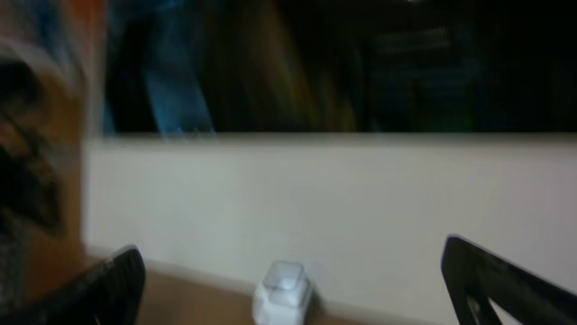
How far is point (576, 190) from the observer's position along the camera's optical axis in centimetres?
50.2

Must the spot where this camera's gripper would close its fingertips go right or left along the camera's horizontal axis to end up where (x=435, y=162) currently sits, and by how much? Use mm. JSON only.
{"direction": "right", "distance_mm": 304}

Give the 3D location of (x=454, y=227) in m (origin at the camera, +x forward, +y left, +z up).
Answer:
(0.567, -0.330, -0.128)

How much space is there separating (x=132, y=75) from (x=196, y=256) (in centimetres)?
62.1

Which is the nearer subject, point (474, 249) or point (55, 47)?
point (474, 249)

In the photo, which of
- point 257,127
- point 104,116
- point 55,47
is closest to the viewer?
point 257,127

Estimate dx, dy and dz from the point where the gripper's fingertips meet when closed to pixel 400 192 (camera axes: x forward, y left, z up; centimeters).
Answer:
(51.6, -24.0, -3.1)

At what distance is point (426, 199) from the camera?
0.59m

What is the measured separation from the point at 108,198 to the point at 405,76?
3.223 ft

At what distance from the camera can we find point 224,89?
814 millimetres

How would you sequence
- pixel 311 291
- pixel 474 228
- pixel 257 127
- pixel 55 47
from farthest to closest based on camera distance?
pixel 55 47 → pixel 257 127 → pixel 311 291 → pixel 474 228

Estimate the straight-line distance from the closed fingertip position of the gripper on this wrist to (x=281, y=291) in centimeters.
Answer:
54.5

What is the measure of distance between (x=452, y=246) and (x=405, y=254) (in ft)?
1.87

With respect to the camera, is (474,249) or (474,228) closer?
(474,249)

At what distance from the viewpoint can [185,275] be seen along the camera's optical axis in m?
0.84

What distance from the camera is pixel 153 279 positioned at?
81.1 cm

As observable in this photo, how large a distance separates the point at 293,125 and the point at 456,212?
40.0 centimetres

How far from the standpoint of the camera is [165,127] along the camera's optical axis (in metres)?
0.90

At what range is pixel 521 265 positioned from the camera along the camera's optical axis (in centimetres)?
52.4

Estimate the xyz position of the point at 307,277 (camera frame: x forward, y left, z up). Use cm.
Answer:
(65.9, -5.0, -26.2)

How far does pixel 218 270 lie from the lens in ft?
2.60

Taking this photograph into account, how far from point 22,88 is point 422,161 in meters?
0.67

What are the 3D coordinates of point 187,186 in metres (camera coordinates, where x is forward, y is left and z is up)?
(0.846, 0.283, -0.073)

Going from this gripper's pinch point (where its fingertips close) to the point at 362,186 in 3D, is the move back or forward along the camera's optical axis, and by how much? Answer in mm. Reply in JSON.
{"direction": "forward", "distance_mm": 547}

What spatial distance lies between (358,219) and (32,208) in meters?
0.56

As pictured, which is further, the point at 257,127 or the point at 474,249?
the point at 257,127

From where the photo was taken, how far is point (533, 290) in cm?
6.1
